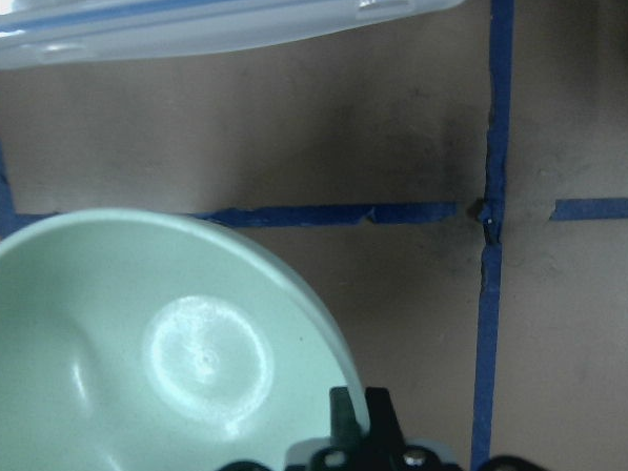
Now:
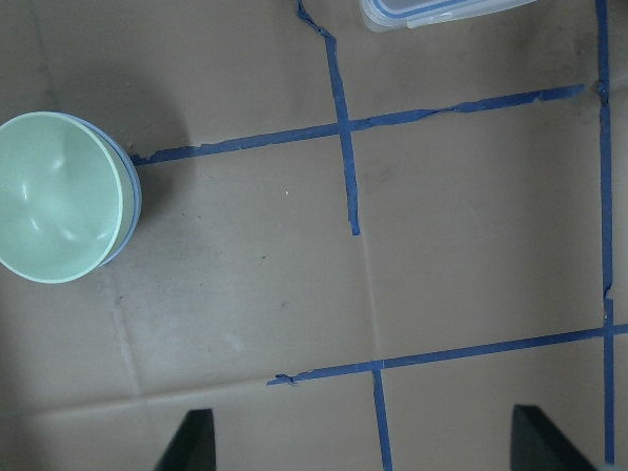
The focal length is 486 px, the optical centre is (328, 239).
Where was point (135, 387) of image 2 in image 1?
out of view
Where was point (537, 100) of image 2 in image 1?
[364, 221]
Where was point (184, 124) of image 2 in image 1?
out of view
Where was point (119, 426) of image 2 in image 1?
out of view
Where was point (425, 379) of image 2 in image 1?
out of view
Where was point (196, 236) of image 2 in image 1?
out of view
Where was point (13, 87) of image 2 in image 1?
out of view
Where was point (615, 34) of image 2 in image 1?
[525, 117]
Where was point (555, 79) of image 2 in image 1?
[402, 187]
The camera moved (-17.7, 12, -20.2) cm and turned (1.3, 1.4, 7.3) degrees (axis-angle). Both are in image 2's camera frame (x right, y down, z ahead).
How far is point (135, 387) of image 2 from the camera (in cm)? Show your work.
Match in image 1: out of view, so can't triangulate
Depth ≈ 49.6 cm
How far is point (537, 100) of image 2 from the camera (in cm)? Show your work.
Match in image 1: (364, 221)
Lens distortion: small
Without the rotation = (364, 221) rotated by (-1.3, -1.4, -7.3) degrees = (350, 228)
Shift in x = 350 − 537 = -187 px
Pixels from centre = 350 − 328 = 22 px
Depth = (focal length × move right − pixels from centre × move ahead) ÷ shift = (486 × (-17.7) − 22 × (-20.2)) ÷ (-187) = (-8602.2 − (-444.4)) ÷ (-187) = -8157.8 ÷ (-187) = 43.6 cm
